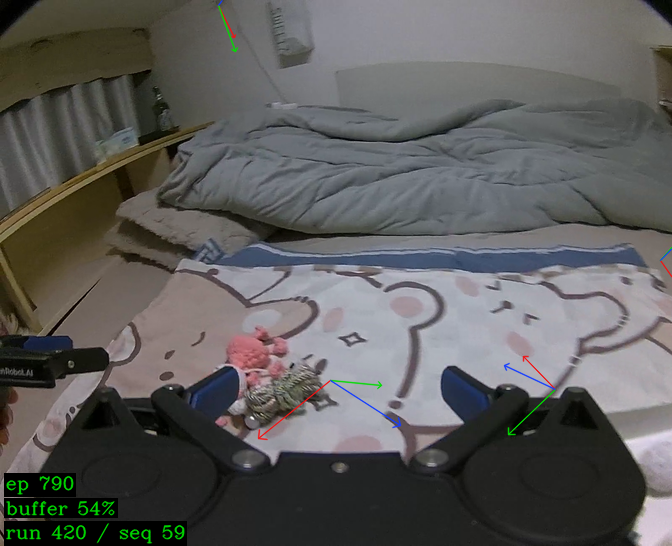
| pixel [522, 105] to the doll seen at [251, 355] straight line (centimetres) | 104.6 |
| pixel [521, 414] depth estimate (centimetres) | 7.6 |
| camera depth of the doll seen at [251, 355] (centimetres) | 37.1 |
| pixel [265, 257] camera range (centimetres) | 59.5 |
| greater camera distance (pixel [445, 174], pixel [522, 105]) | pixel [522, 105] |
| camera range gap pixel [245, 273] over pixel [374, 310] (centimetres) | 12.3 |
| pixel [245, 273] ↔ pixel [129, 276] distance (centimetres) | 40.6 |
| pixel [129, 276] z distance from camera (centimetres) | 69.1 |
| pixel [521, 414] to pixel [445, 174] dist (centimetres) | 66.5 |
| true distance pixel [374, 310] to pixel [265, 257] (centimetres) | 26.8 |
